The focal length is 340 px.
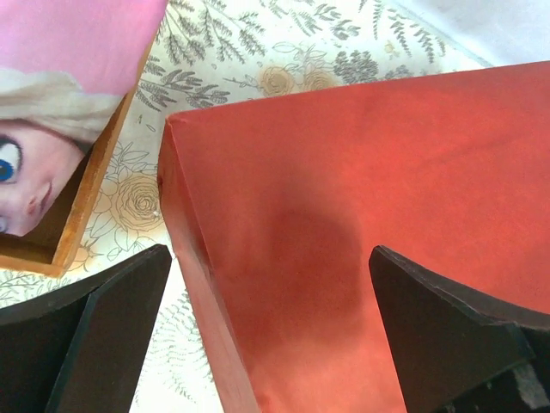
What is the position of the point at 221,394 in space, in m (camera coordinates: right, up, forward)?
(-0.041, -0.135, 0.245)

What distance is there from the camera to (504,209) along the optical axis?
178mm

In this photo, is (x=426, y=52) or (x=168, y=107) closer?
(x=168, y=107)

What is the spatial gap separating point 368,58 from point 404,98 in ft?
0.51

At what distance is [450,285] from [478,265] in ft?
0.27

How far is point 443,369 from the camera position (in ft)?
0.29

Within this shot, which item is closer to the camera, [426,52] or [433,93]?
[433,93]

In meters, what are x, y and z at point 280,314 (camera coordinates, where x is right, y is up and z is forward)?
(0.001, -0.041, 0.131)

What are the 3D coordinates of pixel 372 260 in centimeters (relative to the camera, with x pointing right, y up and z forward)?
(4.2, -2.2, 14.9)

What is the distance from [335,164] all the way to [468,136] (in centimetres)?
8.6

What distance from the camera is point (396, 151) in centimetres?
16.7

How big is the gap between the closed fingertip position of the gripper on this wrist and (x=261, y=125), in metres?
0.06

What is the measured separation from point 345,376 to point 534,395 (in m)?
0.08

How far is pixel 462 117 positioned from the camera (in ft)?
0.61

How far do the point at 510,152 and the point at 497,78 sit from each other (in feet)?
0.17

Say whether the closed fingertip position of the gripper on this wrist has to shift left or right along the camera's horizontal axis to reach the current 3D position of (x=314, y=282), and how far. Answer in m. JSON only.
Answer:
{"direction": "right", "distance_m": 0.019}

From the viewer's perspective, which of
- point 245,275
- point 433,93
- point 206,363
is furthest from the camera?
point 206,363

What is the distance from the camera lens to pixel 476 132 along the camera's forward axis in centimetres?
18.4

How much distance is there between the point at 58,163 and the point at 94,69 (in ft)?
0.16

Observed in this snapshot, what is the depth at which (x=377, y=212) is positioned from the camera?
0.15 m

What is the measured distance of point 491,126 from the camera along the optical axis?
18.9cm

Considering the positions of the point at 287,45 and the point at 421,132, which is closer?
the point at 421,132

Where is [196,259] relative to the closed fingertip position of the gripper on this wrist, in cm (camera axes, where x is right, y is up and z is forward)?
(-3.3, -0.3, 0.2)

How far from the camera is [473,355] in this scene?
75 mm

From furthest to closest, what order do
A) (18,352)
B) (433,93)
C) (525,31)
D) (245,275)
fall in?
(525,31) > (433,93) > (245,275) > (18,352)

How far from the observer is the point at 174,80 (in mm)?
241

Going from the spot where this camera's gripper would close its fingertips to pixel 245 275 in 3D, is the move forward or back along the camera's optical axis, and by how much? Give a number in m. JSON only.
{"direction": "back", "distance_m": 0.018}
